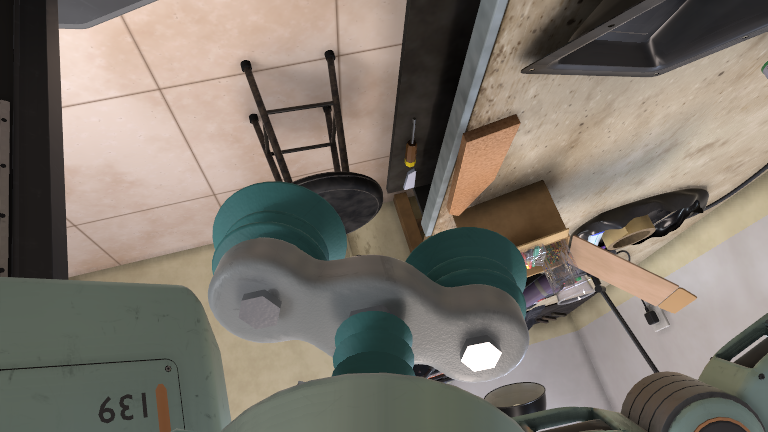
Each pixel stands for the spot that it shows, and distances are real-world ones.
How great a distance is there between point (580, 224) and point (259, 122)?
3.385 feet

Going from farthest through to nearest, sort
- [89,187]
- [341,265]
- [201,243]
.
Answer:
[201,243] → [89,187] → [341,265]

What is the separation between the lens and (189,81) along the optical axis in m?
1.431

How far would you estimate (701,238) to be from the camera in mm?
1428

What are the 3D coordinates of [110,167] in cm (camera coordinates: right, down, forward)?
(-86.7, -15.4, 166.2)

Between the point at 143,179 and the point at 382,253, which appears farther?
the point at 382,253

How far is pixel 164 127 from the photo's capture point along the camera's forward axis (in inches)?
61.70

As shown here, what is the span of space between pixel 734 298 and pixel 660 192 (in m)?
0.503

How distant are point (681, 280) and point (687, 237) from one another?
0.480 ft

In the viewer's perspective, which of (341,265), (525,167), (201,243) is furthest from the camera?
(201,243)

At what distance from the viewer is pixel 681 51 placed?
0.568 m

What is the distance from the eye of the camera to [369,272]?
107 millimetres

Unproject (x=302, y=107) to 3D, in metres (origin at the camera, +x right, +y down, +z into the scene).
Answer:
(-0.219, -0.291, 1.406)

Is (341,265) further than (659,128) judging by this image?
No

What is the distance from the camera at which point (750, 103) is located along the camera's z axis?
817mm

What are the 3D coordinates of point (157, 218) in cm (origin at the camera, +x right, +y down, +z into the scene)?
(-87.1, 1.0, 201.5)

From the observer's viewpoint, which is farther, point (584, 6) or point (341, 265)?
point (584, 6)

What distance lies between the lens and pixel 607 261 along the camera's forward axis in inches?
32.54

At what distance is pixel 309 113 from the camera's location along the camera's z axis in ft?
5.591

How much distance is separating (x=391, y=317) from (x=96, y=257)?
2.367 metres

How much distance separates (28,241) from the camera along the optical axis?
0.536 meters

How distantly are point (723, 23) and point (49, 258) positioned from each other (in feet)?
2.381

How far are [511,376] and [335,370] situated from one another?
221.1 centimetres
